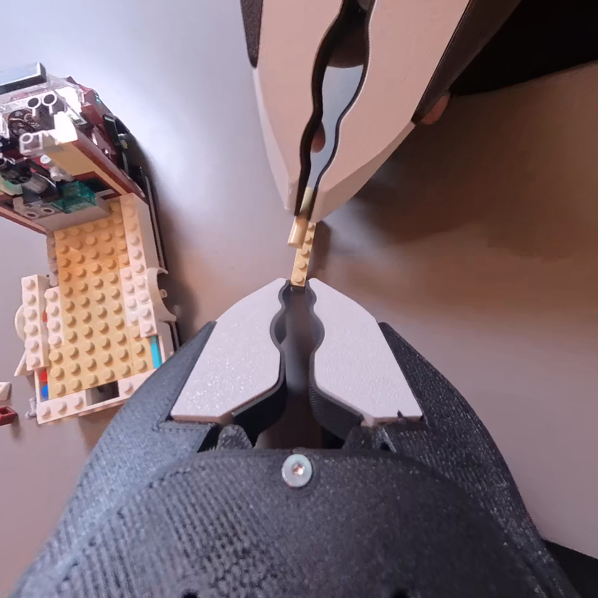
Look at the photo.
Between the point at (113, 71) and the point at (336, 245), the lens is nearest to the point at (336, 245).
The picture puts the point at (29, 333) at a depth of twelve centimetres.
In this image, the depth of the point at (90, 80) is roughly eighteen centimetres.
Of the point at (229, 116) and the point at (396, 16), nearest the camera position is the point at (396, 16).
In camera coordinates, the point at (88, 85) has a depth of eighteen centimetres.
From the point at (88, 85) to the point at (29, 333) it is eighteen centimetres.
